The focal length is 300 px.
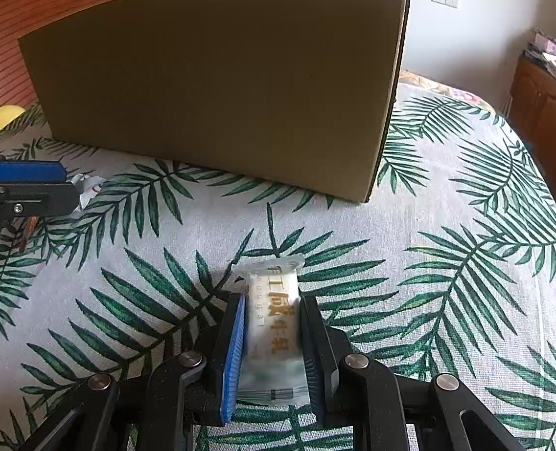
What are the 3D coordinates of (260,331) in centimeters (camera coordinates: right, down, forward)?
(-0.6, 3.8, 10.4)

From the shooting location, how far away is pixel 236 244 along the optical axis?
0.154 meters

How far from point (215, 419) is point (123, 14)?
190 mm

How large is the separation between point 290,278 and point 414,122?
214mm

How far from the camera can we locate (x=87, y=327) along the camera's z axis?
0.118m

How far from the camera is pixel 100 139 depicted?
8.34 inches

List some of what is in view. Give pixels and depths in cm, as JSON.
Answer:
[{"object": "white nougat bar", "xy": [272, 321], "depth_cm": 10.7}]

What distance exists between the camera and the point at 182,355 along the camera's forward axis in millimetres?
77

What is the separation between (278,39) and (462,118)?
0.809 feet

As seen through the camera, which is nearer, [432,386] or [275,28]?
[432,386]

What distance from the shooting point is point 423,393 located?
0.066m

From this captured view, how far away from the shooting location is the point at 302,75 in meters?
0.127

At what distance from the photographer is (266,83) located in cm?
13.6

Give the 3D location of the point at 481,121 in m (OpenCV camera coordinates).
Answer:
(0.224, -0.114, 0.262)

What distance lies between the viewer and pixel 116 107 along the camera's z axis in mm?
179

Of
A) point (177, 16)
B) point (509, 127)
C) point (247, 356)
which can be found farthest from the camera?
point (509, 127)

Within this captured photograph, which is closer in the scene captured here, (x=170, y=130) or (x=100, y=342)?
(x=100, y=342)

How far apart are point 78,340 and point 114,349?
22 millimetres
